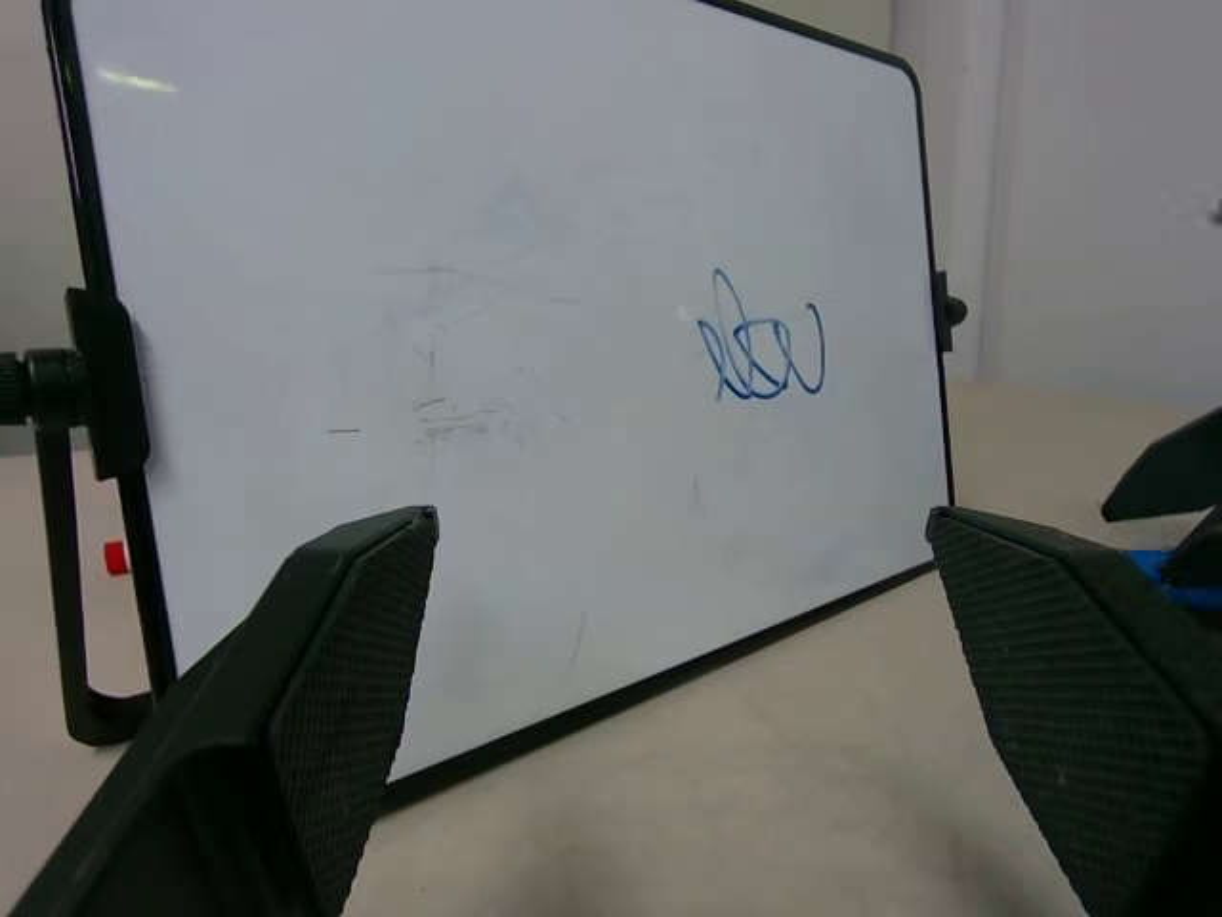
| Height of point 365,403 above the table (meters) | 0.093 |
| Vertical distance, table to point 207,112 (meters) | 0.154 |
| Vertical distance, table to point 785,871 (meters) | 0.000 |
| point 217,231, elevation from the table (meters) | 0.131 |
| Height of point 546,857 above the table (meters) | 0.000 |
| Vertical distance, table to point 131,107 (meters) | 0.154 |
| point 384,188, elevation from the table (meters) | 0.140 |
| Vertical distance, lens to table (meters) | 0.124 |
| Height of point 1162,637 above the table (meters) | 0.091 |
